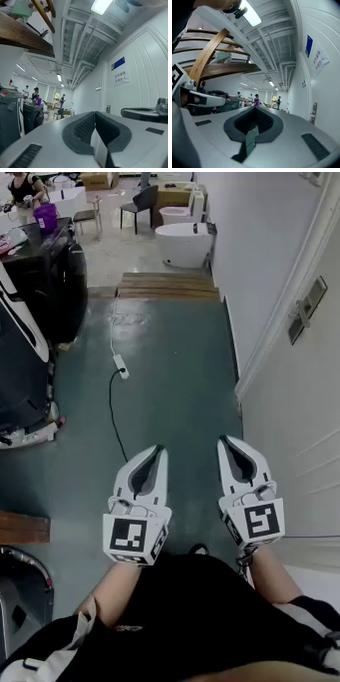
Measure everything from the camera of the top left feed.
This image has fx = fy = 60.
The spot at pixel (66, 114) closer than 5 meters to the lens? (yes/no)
Yes
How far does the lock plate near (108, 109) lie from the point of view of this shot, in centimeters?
About 74.3 centimeters from the camera.
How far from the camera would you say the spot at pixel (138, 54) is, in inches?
Roughly 17.5 inches from the viewpoint.
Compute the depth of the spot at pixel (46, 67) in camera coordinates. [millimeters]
That's 2843 millimeters.
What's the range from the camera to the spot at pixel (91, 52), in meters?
Roughly 1.608 meters from the viewpoint.
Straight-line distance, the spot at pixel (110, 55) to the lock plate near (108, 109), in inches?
Best guess: 38.2 inches.
